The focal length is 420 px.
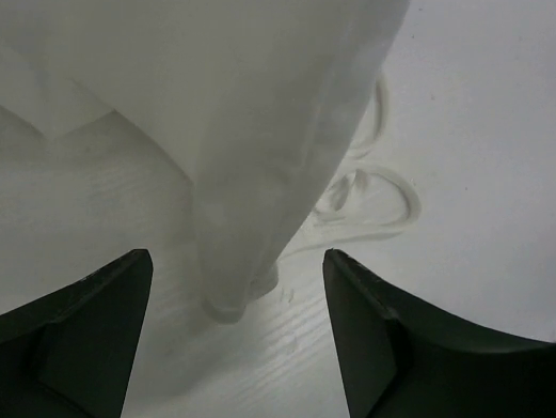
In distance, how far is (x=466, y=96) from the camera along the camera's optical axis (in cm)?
23.3

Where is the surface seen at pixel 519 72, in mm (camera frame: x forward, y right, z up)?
(248, 138, 78)

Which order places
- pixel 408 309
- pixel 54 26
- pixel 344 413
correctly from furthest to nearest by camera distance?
pixel 344 413, pixel 54 26, pixel 408 309

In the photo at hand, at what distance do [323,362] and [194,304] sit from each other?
0.07 meters

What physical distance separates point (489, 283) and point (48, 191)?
0.22 metres

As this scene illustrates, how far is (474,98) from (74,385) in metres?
0.23

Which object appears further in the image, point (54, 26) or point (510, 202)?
point (510, 202)

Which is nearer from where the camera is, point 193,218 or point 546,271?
point 193,218

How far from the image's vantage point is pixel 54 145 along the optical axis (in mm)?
160

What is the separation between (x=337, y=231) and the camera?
0.20 m

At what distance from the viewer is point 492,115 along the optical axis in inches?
9.38

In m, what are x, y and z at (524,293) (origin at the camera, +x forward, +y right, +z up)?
(0.235, 0.135, -0.046)

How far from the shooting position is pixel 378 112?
0.21 meters

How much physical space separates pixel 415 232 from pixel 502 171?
67 mm

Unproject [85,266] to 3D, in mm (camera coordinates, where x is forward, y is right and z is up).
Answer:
(160, -77, -23)

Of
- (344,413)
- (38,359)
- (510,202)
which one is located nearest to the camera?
(38,359)

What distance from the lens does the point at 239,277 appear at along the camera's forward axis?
0.561 ft

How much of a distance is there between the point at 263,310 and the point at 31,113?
0.412 feet

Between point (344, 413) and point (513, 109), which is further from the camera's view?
point (513, 109)

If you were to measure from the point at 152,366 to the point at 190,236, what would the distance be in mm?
55

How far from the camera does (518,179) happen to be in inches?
9.48

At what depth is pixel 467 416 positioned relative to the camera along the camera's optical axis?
0.06 m

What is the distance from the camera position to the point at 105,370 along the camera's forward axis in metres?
0.10
